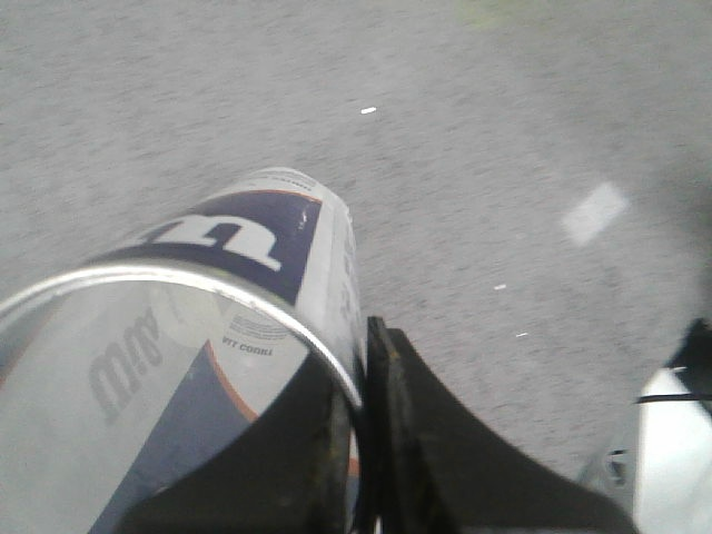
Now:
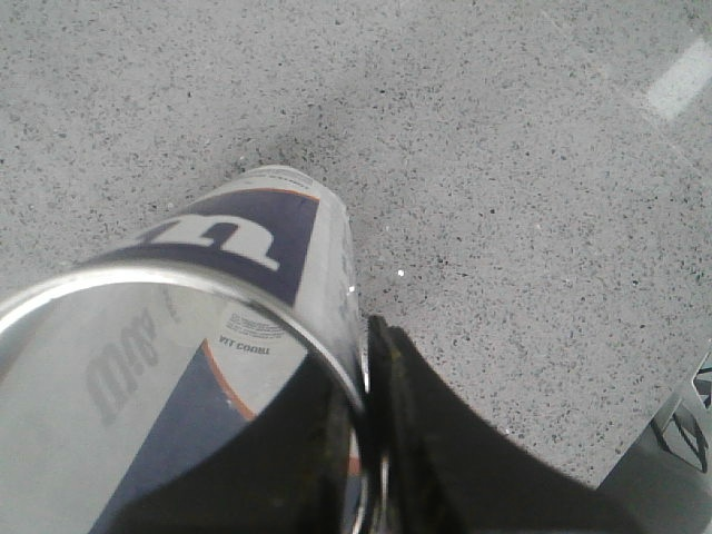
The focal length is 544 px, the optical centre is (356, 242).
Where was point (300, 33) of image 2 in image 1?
[317, 99]
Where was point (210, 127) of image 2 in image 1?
[233, 159]
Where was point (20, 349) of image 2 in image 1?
moved
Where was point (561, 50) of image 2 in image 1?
[517, 150]
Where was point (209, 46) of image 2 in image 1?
[241, 94]
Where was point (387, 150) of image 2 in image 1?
[378, 203]
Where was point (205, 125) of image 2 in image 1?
[228, 156]
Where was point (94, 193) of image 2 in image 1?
[121, 196]
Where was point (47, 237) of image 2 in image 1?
[71, 228]
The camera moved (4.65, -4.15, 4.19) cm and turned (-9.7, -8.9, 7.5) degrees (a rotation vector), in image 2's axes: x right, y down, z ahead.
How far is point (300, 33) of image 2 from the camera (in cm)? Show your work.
In image 1: (317, 99)
Lens distortion: small
With the camera's turn undone = (317, 99) rotated by (9.7, 8.9, -7.5) degrees = (376, -3)
Disparity in x = 376 − 300 = 76 px
Pixels from centre = 376 − 356 = 20 px
Depth = (focal length × move right − pixels from centre × move ahead) ÷ disparity = (544 × 4.65 − 20 × 4.19) ÷ 76 = (2529.6 − 83.8) ÷ 76 = 2445.8 ÷ 76 = 32.2 cm
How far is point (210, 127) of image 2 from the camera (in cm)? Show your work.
In image 1: (233, 159)
Lens distortion: small
With the camera's turn undone = (233, 159) rotated by (9.7, 8.9, -7.5) degrees = (301, 77)
Disparity in x = 301 − 210 = 91 px
Pixels from centre = 301 − 356 = -55 px
Depth = (focal length × move right − pixels from centre × move ahead) ÷ disparity = (544 × 4.65 − (-55) × 4.19) ÷ 91 = (2529.6 − (-230.45)) ÷ 91 = 2760.05 ÷ 91 = 30.3 cm
